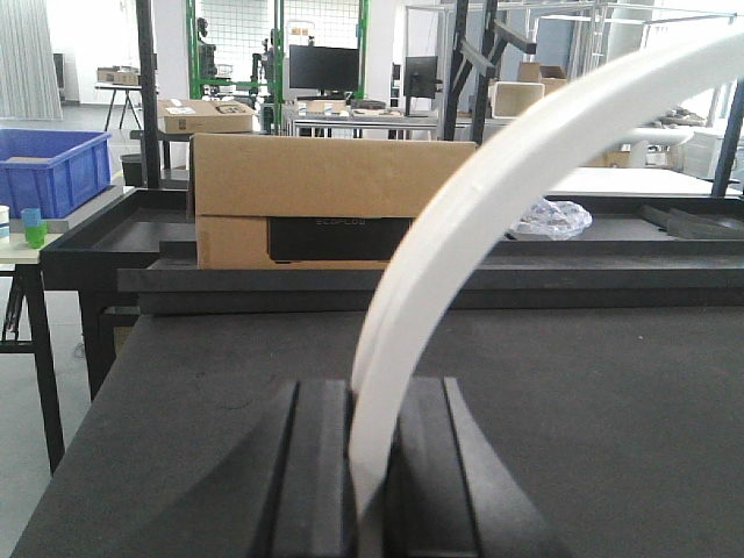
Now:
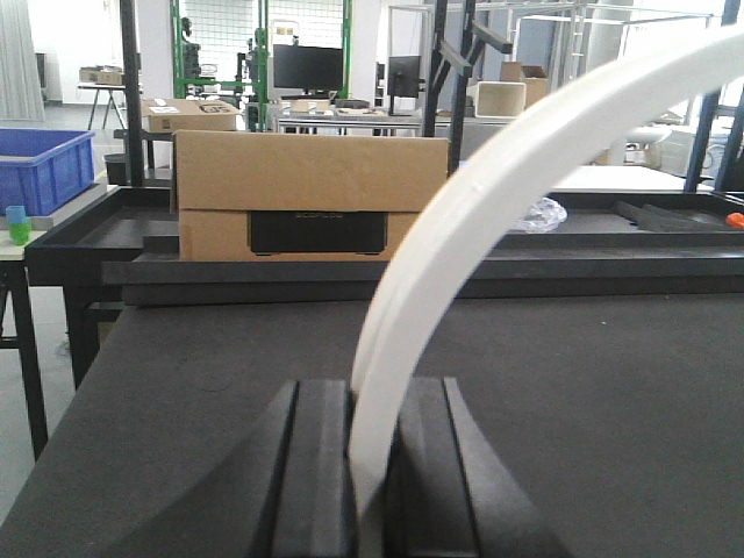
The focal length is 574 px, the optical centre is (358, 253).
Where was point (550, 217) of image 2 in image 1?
[574, 222]
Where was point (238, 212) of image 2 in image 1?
[257, 218]
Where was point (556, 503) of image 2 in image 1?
[600, 538]
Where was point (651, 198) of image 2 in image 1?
[678, 202]
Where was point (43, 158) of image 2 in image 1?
[59, 160]
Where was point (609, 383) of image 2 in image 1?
[649, 402]
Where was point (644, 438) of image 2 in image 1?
[690, 464]
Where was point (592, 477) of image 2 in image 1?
[636, 507]
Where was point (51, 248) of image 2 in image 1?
[67, 251]
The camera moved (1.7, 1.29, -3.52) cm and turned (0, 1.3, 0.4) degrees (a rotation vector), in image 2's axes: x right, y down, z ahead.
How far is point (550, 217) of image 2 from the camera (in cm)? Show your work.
Same point in image 1: (574, 222)
Lens distortion: small
Without the rotation = (574, 222) rotated by (0, -1.3, -0.4) degrees = (559, 221)
Disparity in x = 559 - 550 = 9 px, too small to triangulate
Depth ≈ 168.2 cm
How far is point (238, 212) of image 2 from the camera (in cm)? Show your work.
Same point in image 1: (257, 218)
Lens distortion: small
Without the rotation = (257, 218) rotated by (0, -1.3, -0.4) degrees = (243, 219)
Disparity in y = 219 - 212 = 7 px, too small to triangulate
Depth ≈ 95.2 cm
